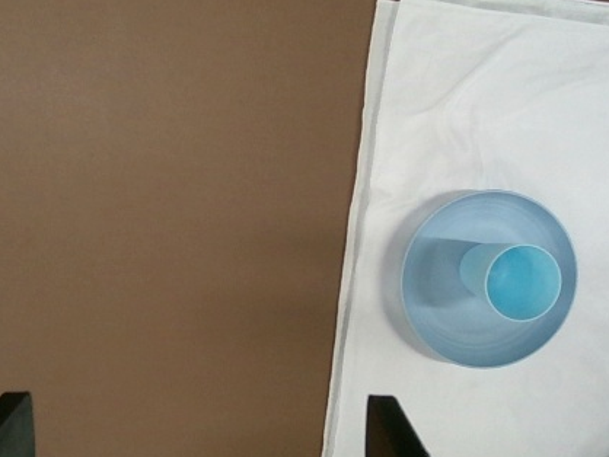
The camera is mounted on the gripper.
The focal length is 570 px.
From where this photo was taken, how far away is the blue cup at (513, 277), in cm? 59.1 cm
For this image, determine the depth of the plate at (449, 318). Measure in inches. 24.7 in
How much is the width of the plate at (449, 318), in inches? 7.8 in
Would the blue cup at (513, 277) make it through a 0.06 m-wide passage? no
